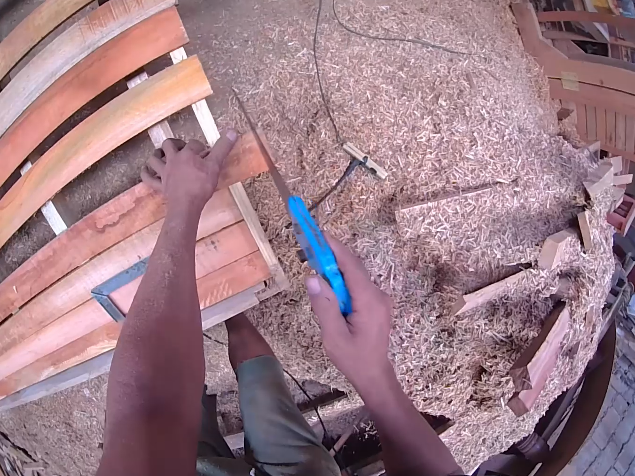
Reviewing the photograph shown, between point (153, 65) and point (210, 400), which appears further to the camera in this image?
point (210, 400)

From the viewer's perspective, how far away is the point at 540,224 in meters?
0.659

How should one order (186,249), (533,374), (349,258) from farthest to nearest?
(533,374) → (186,249) → (349,258)

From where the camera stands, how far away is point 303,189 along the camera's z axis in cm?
80.9

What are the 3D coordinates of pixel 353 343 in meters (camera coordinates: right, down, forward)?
(0.035, 0.102, 0.267)

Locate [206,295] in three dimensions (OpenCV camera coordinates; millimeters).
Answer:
(-235, 121, 576)

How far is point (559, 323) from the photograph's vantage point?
1.600 feet

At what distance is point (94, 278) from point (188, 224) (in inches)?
13.10

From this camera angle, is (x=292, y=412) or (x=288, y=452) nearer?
(x=288, y=452)

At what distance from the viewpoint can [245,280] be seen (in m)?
0.595

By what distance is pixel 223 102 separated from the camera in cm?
72.6

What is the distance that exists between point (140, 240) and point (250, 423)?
1.364ft

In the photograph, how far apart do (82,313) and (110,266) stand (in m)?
0.158

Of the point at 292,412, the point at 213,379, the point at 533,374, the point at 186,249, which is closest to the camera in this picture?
the point at 186,249

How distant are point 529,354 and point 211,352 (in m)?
1.102

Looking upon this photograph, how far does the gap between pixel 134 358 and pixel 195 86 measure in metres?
0.366

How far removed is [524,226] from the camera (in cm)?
64.6

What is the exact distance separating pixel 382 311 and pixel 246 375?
0.438m

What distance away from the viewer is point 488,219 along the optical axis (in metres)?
0.643

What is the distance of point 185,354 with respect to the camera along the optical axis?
22.8 cm

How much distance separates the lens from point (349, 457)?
735 mm

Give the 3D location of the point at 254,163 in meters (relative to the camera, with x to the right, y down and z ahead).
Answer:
(-0.102, -0.121, 0.450)
